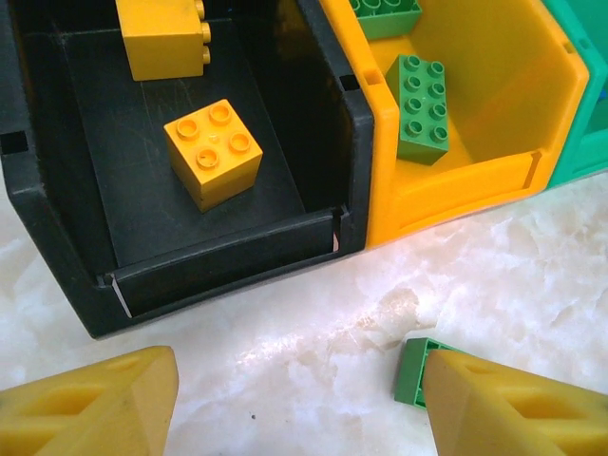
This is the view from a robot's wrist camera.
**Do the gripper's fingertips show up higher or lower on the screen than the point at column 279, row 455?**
Higher

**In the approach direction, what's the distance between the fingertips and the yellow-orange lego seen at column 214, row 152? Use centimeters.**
8.7 centimeters

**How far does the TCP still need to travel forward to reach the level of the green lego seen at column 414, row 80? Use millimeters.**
174 millimeters

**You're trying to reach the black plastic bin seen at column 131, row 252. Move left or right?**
Left

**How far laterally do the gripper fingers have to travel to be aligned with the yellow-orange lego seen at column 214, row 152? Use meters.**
Left: 0.037 meters

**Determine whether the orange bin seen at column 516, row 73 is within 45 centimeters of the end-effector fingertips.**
Yes

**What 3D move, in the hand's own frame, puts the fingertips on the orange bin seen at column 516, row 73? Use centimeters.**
Right: 11.7 centimeters / up: 6.1 centimeters / forward: 15.0 centimeters

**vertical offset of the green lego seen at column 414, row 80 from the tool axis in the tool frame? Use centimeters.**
Up: 5.5 centimeters

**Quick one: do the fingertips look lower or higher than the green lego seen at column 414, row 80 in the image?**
Lower

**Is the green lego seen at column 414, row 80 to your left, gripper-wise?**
No

